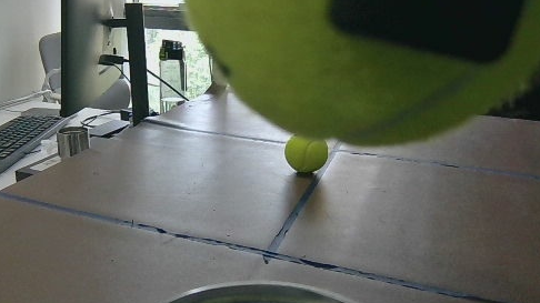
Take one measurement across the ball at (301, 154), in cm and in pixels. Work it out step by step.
Real size: about 6.5 cm
Edges: (285, 151), (326, 159)
Apparent size = sqrt((326 - 285)^2 + (159 - 151)^2) = 42 px
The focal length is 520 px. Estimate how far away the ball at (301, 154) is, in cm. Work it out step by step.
Depth = focal length * real size / apparent size = 520 * 6.5 / 42 = 80.5 cm
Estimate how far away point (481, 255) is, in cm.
58.3
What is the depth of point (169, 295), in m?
0.497
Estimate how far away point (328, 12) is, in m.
0.143
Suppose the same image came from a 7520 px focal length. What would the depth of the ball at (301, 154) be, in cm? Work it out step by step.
Depth = focal length * real size / apparent size = 7520 * 6.5 / 42 = 1163.8 cm
